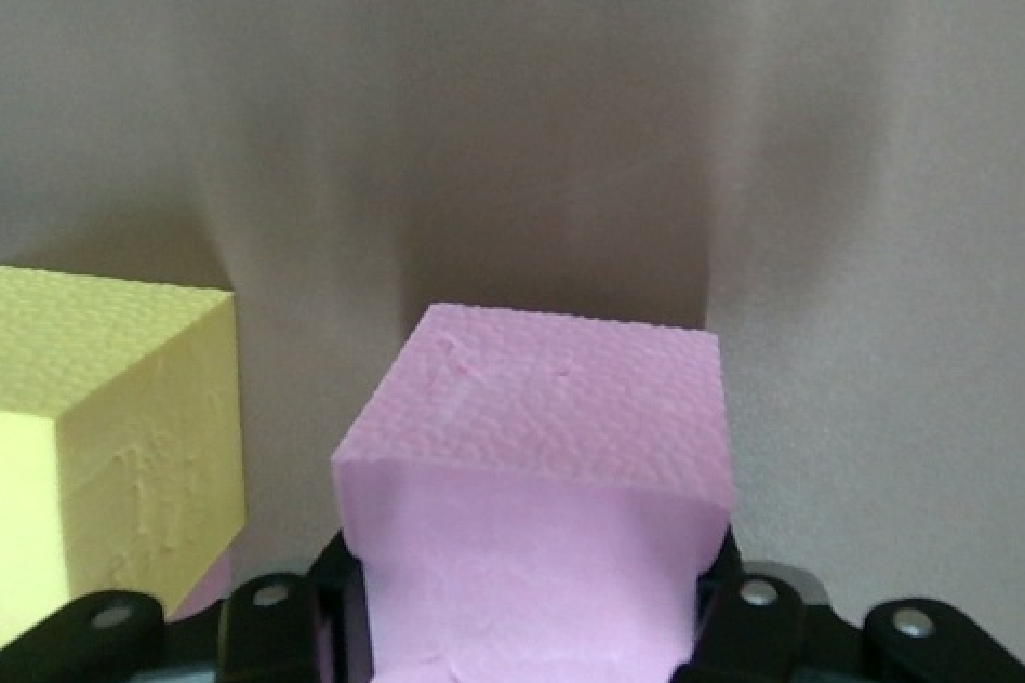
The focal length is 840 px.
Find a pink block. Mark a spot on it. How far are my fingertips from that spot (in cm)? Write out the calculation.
Where the fingertips would meet: pixel (544, 550), depth ≈ 16.4 cm
Pink block: pixel (535, 489), depth ≈ 11.9 cm
Forward = object depth - fingertip depth = 11.9 - 16.4 = -4.5 cm
Right of the fingertips ≈ 0.2 cm
Down from the fingertips ≈ -2.6 cm
Total distance = sqrt(forward^2 + right^2 + down^2) = sqrt((-4.5)^2 + 0.2^2 + (-2.6)^2) = 5.2 cm
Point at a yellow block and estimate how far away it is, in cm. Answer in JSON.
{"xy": [68, 403], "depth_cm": 14.3}
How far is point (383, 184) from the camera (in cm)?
18.2
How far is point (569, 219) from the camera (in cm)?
18.0
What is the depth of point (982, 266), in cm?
17.5
